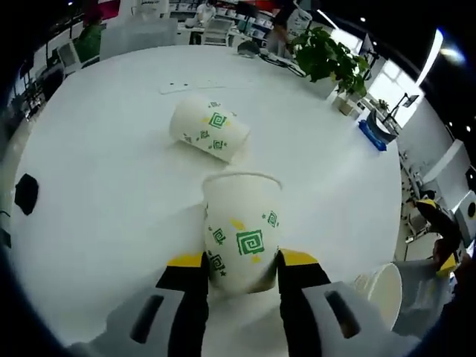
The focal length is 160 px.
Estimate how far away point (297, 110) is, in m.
0.37
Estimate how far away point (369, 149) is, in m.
0.42
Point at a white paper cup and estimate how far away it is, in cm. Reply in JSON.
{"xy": [242, 200], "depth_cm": 9.7}
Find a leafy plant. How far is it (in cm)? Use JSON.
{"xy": [323, 59], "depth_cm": 40.4}
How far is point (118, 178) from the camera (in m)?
0.15
